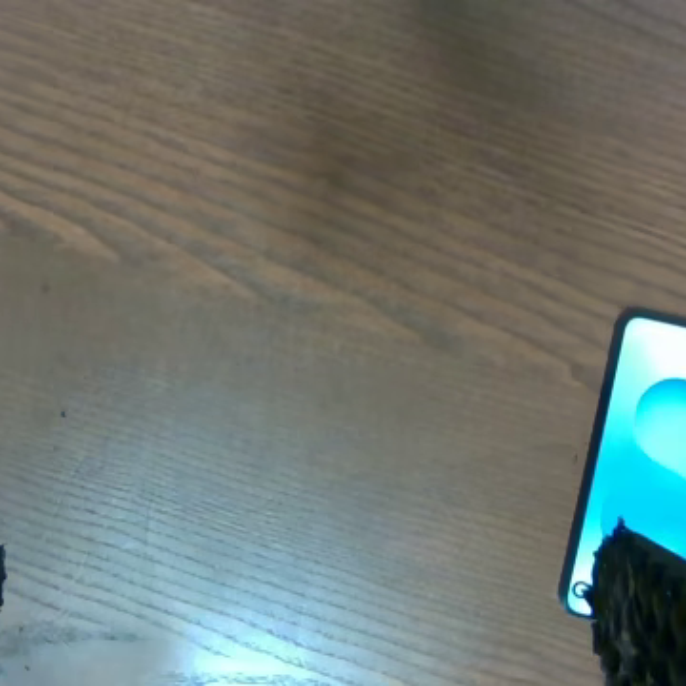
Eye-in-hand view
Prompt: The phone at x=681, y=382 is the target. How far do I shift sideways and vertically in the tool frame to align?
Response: 195 millimeters right; 84 millimeters down.

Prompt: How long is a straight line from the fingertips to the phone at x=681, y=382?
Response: 294 millimeters.

